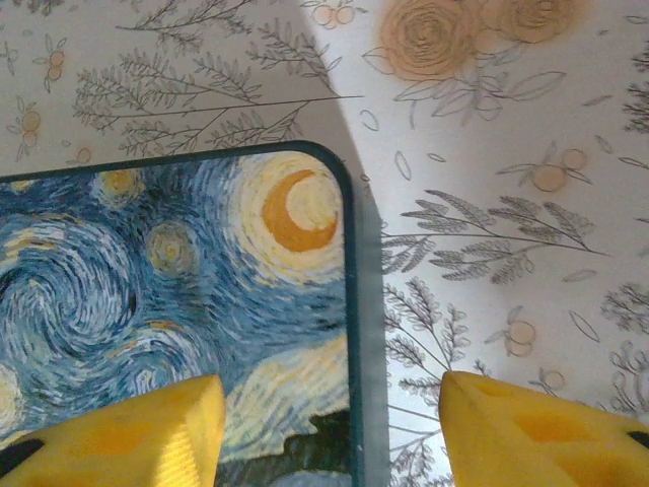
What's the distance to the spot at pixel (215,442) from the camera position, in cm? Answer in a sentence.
From the viewpoint of this photo, the spot at pixel (215,442) is 8.8cm away.
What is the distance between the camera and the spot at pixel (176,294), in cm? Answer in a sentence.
The distance between the lens and the spot at pixel (176,294) is 10.4cm.
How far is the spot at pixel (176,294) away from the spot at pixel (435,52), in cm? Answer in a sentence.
The spot at pixel (176,294) and the spot at pixel (435,52) are 13.9cm apart.
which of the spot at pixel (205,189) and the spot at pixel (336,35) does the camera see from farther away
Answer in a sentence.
Of the spot at pixel (205,189) and the spot at pixel (336,35), the more remote from the camera is the spot at pixel (336,35).
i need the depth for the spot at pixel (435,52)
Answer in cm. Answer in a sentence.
The photo places the spot at pixel (435,52) at a depth of 16.4cm.
